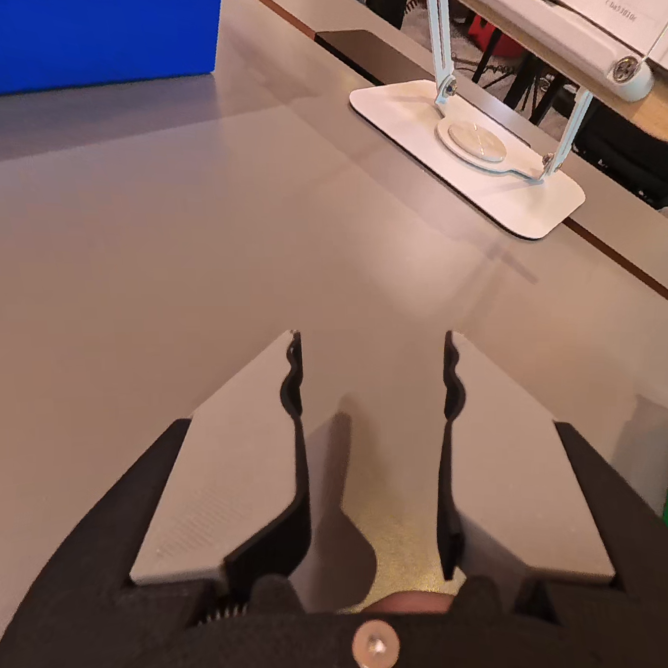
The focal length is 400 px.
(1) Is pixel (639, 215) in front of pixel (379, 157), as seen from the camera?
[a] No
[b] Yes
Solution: a
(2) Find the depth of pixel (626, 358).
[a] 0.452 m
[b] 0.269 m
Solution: b
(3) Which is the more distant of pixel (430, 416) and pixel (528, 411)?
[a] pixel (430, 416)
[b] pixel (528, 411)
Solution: a
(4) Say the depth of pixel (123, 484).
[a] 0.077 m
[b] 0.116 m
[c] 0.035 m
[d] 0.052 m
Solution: a
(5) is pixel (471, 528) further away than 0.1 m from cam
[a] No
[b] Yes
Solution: a
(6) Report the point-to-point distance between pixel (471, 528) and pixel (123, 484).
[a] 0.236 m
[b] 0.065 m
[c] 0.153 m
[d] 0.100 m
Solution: b
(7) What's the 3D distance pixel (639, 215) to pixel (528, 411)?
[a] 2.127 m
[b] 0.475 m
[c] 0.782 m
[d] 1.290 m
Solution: b
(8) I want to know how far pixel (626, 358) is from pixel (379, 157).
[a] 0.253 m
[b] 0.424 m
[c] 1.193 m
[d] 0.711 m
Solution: a
